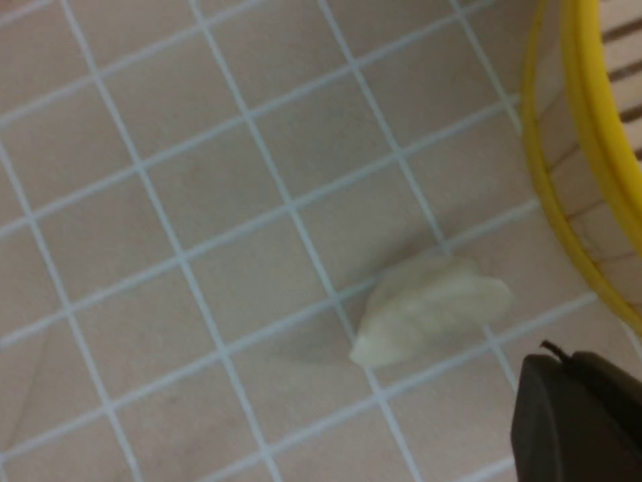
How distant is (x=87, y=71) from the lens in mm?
252

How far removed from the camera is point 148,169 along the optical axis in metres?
0.25

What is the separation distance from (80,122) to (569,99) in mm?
186

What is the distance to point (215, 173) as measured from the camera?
0.24 meters

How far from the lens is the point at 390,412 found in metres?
0.23

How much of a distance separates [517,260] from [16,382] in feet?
0.66

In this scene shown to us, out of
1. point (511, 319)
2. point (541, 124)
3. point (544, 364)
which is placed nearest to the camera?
point (544, 364)

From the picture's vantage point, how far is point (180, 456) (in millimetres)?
230

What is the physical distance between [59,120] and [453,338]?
0.594 ft

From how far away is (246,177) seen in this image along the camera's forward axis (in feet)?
0.80

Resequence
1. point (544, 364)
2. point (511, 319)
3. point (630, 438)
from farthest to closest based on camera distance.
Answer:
point (511, 319)
point (544, 364)
point (630, 438)

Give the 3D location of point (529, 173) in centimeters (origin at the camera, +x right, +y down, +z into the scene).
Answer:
(8.2, -2.7, 23.8)

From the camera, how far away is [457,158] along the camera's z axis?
0.24 metres

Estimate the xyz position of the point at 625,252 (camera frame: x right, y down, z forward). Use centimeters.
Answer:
(9.3, 0.4, 18.4)

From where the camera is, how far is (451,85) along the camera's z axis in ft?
0.81

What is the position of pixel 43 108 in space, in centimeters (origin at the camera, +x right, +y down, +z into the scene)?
(-11.4, -5.4, 25.1)

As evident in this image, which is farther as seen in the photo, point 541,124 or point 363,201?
point 363,201

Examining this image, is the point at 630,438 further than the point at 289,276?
No

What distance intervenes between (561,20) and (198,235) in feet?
0.49

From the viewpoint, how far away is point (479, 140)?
242 mm

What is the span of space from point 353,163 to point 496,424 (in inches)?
4.49

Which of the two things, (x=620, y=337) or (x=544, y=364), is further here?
(x=620, y=337)

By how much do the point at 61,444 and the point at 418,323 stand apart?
145 mm
